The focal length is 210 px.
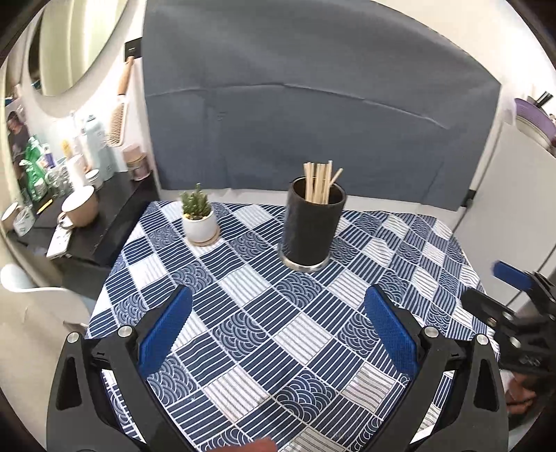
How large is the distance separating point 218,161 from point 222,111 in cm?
14.6

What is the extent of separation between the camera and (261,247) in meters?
0.470

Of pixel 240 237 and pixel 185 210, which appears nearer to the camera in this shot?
pixel 185 210

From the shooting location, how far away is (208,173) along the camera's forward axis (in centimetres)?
58.8

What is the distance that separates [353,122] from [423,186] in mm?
369

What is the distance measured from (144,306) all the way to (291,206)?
0.332 m

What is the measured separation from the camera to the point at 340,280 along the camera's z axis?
419 mm

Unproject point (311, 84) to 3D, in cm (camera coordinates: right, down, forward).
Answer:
(8.2, -33.9, 42.8)

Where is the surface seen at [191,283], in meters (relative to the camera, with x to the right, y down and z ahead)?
(-0.164, 0.111, 0.380)

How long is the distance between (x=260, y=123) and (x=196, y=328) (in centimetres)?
47.8

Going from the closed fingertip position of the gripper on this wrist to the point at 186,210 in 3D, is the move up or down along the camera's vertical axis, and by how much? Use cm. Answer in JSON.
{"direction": "up", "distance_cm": 6.7}

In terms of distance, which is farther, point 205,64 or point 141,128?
point 141,128

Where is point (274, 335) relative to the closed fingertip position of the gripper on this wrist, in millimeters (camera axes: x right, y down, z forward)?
(-4, 145, 192)

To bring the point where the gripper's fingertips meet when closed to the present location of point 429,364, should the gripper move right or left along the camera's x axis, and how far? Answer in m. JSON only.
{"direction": "right", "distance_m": 0.053}

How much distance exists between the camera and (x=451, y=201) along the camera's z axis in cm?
65.4

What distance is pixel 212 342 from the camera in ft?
0.984

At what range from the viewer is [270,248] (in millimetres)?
471

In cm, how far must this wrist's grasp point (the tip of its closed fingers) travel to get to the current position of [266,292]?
27.0

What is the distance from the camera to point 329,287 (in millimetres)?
404

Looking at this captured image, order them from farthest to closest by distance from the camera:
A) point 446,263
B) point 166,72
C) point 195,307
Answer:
point 446,263
point 166,72
point 195,307

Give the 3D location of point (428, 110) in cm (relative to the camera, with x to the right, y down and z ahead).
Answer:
(44.3, -33.8, 44.0)

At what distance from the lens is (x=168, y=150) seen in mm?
530

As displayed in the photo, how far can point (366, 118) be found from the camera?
1.571 ft

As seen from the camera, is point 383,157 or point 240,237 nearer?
point 240,237

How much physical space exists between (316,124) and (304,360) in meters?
0.518

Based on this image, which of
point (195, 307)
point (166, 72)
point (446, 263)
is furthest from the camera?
point (446, 263)

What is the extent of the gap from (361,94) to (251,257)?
481 mm
